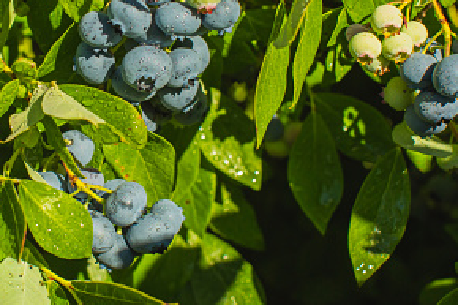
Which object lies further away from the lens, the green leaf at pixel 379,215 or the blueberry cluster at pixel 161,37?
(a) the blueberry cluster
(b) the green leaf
(b) the green leaf
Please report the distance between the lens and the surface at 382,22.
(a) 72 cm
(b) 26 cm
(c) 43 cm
(b) 26 cm
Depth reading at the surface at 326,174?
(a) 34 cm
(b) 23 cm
(a) 34 cm
